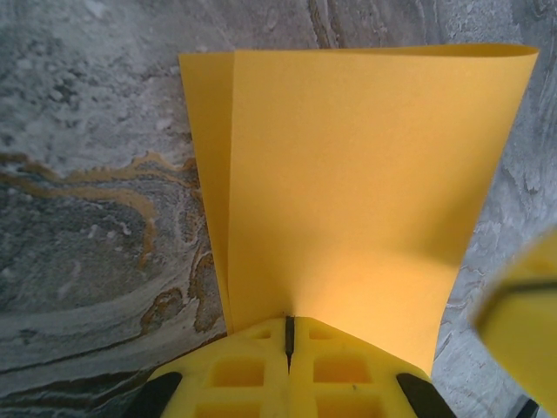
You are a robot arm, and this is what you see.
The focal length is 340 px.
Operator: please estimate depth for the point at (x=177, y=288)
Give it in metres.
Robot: about 0.070 metres
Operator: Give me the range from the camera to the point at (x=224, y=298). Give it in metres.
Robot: about 0.078 metres
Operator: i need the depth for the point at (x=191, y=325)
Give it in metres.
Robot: about 0.074 metres
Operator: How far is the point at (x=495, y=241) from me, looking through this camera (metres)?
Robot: about 0.193 metres
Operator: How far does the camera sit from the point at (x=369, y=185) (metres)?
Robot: about 0.092 metres
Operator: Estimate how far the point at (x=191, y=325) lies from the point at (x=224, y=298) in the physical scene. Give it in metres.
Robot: about 0.009 metres
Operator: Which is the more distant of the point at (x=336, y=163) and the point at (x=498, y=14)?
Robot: the point at (x=498, y=14)
